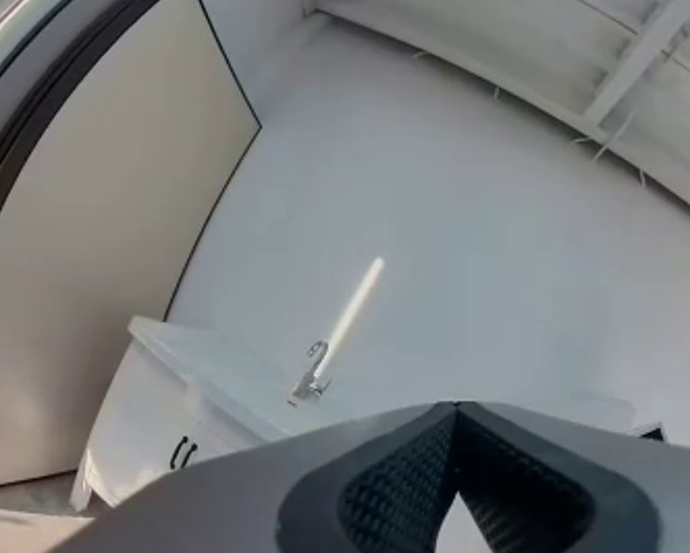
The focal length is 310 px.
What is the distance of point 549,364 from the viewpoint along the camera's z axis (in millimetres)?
1266

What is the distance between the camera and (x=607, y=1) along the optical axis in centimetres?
81.8

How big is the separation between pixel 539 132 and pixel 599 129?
1.243 ft

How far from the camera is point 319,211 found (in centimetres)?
161.7

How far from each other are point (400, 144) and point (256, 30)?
119.1 cm

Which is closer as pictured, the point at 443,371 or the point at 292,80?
the point at 443,371

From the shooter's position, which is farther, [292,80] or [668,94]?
[292,80]

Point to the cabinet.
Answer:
[171, 416]

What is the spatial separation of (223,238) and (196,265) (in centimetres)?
18.9

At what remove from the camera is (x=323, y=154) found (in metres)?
1.69

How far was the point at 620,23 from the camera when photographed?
86.1 centimetres

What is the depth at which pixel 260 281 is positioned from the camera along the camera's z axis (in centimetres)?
157.1

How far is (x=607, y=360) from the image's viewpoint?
1.21 meters

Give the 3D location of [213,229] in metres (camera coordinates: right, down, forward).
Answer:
(-0.684, -0.229, 1.668)

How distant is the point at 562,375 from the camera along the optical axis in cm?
124.4

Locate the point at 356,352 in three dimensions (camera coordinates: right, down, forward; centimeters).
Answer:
(4.3, 34.0, 143.2)

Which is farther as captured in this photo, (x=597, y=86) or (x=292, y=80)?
(x=292, y=80)

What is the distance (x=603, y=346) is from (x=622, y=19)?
5.678ft
